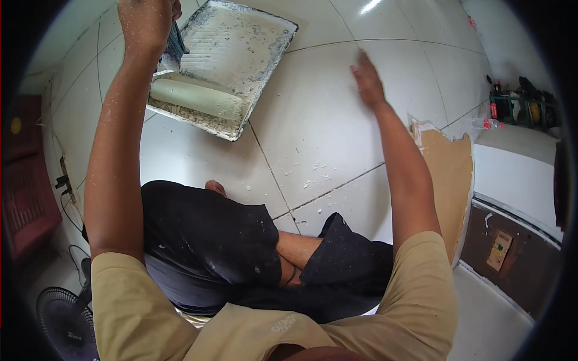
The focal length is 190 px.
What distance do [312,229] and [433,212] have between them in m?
0.345

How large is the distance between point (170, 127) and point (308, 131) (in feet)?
1.169

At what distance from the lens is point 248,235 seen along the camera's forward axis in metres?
0.355

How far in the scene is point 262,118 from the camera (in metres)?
0.429

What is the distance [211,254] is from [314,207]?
1.042ft

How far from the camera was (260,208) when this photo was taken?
414mm

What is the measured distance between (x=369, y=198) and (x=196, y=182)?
1.651 feet

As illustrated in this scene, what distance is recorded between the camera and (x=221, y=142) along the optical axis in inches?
16.74

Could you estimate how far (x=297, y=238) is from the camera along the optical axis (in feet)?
1.512

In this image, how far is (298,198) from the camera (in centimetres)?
49.8

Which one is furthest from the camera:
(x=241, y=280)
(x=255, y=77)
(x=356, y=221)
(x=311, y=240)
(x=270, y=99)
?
(x=356, y=221)

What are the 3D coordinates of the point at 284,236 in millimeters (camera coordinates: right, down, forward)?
(-4, 129, 456)

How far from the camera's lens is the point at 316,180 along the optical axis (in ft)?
1.630

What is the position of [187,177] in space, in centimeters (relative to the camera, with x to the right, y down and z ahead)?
(-24.9, -1.9, 42.0)

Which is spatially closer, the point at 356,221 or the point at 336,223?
the point at 336,223

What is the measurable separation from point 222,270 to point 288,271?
20.3 centimetres

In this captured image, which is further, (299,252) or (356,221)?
(356,221)

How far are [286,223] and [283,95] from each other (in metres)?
0.344

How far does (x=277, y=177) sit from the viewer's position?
47.4cm

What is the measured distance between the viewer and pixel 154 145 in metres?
0.390

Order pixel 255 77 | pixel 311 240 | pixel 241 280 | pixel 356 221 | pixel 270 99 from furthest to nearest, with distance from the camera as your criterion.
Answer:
pixel 356 221 → pixel 311 240 → pixel 270 99 → pixel 255 77 → pixel 241 280

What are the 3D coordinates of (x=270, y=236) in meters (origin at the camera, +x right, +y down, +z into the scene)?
(-0.035, 0.119, 0.420)
